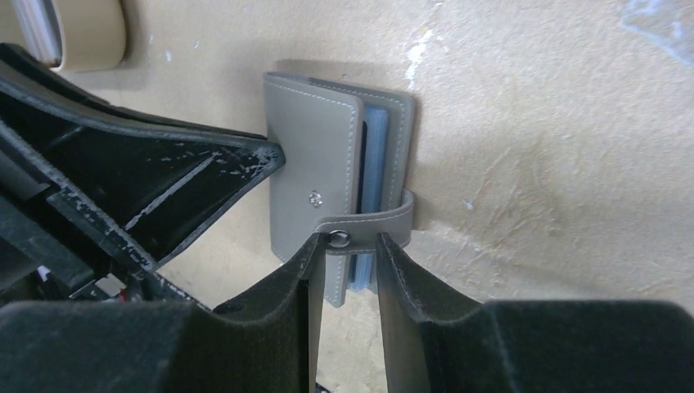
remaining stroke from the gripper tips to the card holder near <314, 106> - 4.5 cm.
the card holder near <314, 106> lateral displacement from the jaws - 1.5 cm left.
